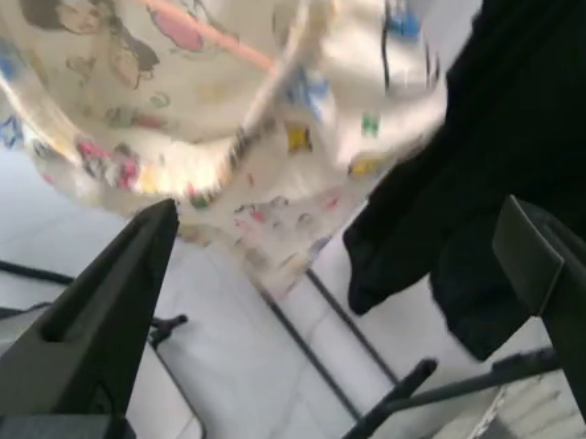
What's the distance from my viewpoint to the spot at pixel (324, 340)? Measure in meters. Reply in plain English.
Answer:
The spot at pixel (324, 340) is at a depth of 1.133 m.
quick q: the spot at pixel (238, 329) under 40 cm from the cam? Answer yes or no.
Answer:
No.
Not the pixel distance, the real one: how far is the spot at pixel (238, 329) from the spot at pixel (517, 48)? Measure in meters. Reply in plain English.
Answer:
The real-world distance between the spot at pixel (238, 329) and the spot at pixel (517, 48) is approximately 0.868 m.
